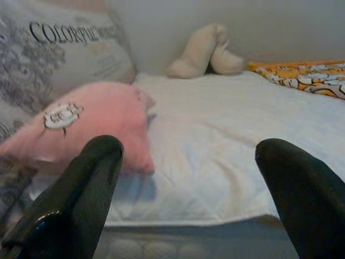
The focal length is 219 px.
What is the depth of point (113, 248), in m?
0.40
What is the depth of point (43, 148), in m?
0.38
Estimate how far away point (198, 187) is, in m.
0.42
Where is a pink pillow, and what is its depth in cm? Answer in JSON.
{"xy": [92, 123], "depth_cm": 41.0}
